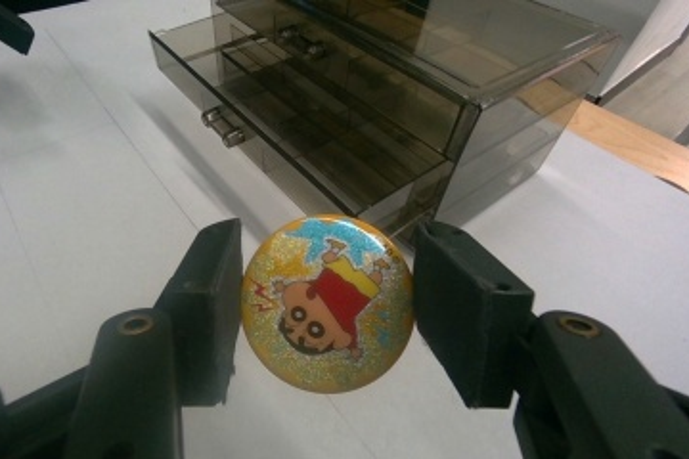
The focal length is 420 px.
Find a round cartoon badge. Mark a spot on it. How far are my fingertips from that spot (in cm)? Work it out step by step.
Where the fingertips would meet: at (325, 253), depth ≈ 11.2 cm
Round cartoon badge: at (328, 316), depth ≈ 8.4 cm
Forward = object depth - fingertip depth = 8.4 - 11.2 = -2.8 cm
Right of the fingertips ≈ -0.2 cm
Down from the fingertips ≈ 1.1 cm
Distance = sqrt(forward^2 + right^2 + down^2) = sqrt((-2.8)^2 + (-0.2)^2 + 1.1^2) = 3.0 cm
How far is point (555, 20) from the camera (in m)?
0.232
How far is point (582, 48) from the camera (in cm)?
21.0
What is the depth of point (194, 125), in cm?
33.2
